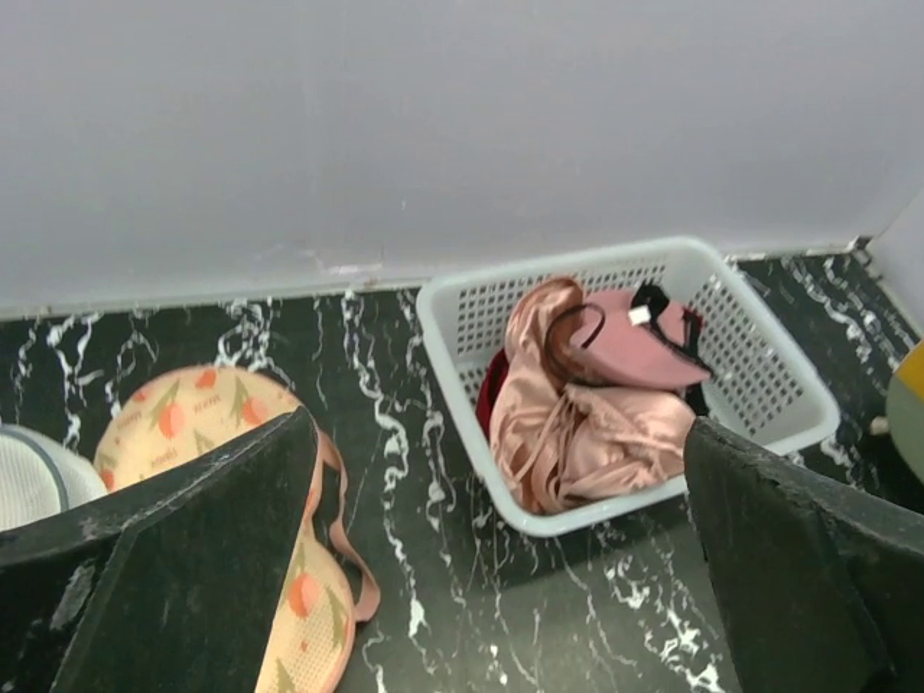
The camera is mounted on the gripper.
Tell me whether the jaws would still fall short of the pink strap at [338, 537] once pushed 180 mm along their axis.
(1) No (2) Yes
(1)
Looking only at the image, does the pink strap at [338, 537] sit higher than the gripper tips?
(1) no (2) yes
(1)
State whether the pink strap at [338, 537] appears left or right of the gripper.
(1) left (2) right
(1)
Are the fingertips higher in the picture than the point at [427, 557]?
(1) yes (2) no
(1)
